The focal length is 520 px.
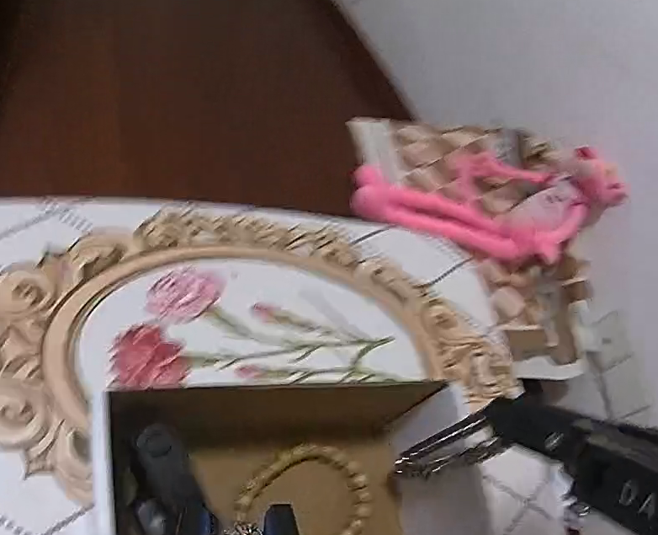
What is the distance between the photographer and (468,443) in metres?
0.233

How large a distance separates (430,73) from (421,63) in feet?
0.166

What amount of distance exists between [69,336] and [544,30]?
1059 millimetres

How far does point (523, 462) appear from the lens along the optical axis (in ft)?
1.142

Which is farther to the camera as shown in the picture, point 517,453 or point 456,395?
point 517,453

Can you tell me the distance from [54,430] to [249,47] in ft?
4.523

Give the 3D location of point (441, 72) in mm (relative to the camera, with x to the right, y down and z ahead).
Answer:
(299, -506, 1244)

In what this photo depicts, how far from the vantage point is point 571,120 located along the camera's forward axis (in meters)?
0.902

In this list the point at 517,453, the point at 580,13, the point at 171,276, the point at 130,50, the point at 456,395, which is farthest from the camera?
the point at 130,50

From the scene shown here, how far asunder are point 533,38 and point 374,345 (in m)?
0.928

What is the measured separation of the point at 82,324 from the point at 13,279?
5.3 centimetres

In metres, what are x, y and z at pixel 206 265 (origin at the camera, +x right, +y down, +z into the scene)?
(-0.077, -0.002, 0.325)

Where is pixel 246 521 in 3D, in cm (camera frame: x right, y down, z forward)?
(-4.0, 12.8, 23.8)

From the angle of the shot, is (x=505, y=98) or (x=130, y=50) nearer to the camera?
(x=505, y=98)

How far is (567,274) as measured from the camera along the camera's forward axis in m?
0.871

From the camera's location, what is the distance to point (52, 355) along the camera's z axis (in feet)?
0.812

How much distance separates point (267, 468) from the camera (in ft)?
0.836

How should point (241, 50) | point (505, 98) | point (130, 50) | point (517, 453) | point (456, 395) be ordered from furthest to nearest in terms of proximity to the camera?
1. point (241, 50)
2. point (130, 50)
3. point (505, 98)
4. point (517, 453)
5. point (456, 395)

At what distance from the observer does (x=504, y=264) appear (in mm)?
873

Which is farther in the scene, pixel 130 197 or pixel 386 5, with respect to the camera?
pixel 386 5

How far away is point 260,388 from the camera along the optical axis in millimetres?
212

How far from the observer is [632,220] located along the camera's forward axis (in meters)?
0.789

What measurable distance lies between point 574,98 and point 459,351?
0.755 meters
